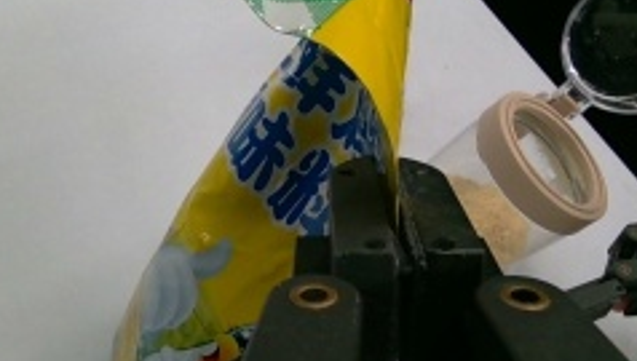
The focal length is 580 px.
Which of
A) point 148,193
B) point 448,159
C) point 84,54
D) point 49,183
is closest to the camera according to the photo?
point 49,183

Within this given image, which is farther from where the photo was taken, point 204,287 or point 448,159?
point 448,159

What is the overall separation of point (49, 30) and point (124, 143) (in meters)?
0.068

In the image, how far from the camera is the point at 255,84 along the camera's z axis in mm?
344

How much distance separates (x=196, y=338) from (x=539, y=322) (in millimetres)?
108

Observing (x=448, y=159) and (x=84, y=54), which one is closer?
(x=84, y=54)

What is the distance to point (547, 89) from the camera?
566mm

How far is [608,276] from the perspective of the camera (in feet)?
0.828

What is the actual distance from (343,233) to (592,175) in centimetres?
27.2

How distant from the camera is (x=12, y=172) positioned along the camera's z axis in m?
0.236

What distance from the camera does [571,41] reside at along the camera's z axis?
0.319 metres

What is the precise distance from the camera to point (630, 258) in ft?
0.858

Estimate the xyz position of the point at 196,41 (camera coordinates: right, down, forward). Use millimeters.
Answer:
(-70, -80, 337)

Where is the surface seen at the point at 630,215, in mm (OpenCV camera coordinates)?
(283, 32, 520)

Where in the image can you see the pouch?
(293, 185)

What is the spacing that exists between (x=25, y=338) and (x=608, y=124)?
36.75 inches

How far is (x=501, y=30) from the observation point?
1.915ft

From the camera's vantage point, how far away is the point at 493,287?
75mm

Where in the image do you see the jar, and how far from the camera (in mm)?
(525, 164), 277 mm
